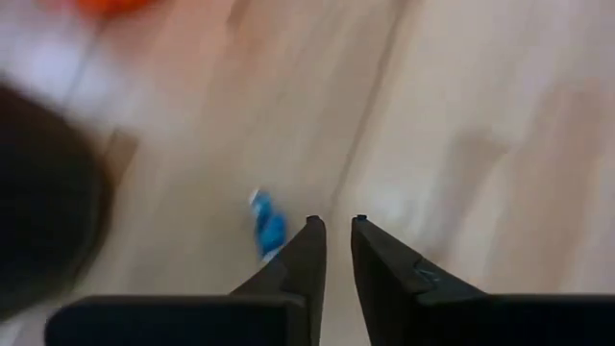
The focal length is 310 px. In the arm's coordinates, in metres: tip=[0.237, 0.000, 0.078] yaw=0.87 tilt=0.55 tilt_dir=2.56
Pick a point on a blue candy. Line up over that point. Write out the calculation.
Blue candy: at (271, 229)
Going straight down, the gripper lands at: (337, 233)
Error right in the picture ~ -0.040 m
Error up in the picture ~ 0.002 m
Picture right, in the arm's axes = (cos(yaw), sin(yaw)) = (cos(0.87), sin(0.87)) = (0.645, 0.764)
Picture up, in the arm's axes = (-sin(yaw), cos(yaw)) = (-0.764, 0.645)
Move = error right * picture right + error up * picture up = -0.040 * (0.645, 0.764) + 0.002 * (-0.764, 0.645) = (-0.027, -0.029) m
Target = tip + move = (0.237, 0.000) + (-0.027, -0.029) = (0.210, -0.029) m
Distance to move = sqrt((-0.027)**2 + (-0.029)**2) = 0.040 m
Lined up before the move (within 0.02 m)? 0.040 >= 0.02, so no
